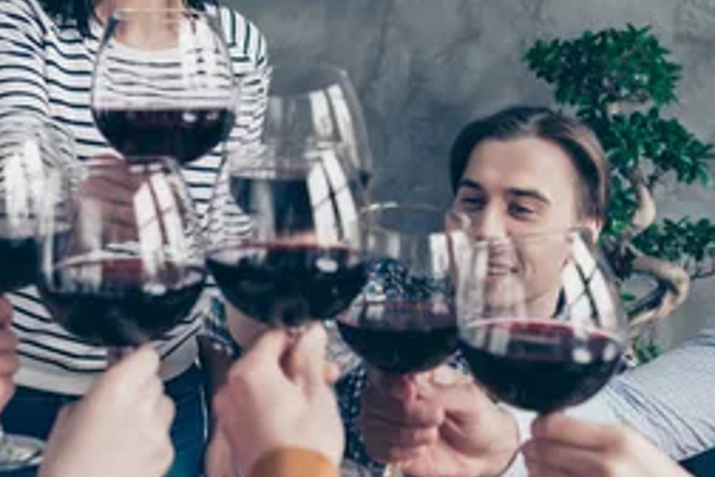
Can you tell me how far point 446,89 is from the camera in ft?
11.8

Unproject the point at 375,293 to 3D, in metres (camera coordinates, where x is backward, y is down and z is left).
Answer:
(-1.01, 0.05, -0.02)

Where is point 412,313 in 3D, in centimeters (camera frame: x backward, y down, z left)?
(-100, 7, -5)

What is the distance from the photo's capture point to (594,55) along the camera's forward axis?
9.62 feet

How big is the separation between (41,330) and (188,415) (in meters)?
0.31

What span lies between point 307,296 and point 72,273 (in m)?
0.19

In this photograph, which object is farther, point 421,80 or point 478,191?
point 421,80

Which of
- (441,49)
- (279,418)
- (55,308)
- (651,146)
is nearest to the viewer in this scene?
(279,418)

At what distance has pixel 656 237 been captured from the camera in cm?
302

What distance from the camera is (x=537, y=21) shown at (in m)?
3.49

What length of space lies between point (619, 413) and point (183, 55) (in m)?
1.03

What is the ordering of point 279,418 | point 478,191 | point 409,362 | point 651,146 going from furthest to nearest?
1. point 651,146
2. point 478,191
3. point 409,362
4. point 279,418

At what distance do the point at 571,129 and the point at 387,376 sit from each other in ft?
3.62

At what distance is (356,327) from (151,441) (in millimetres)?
308

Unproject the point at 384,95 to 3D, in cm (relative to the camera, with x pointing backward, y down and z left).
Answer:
(-364, -48, -9)

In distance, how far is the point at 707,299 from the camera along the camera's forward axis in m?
3.49

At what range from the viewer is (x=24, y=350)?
1853 millimetres

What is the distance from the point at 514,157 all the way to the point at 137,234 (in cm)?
128

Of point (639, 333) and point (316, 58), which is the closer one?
point (639, 333)

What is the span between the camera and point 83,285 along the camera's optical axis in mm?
819

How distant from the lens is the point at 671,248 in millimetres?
3023

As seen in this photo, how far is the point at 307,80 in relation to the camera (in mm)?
1063

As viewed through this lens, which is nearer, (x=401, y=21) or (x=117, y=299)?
(x=117, y=299)
